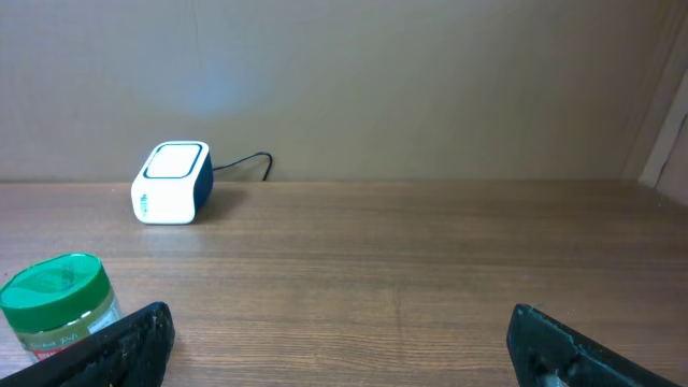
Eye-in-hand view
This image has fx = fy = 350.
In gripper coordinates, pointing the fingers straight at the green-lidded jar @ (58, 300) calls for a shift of 0.205m to the left and 0.104m down.
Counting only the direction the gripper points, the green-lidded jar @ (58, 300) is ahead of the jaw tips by 0.122m.
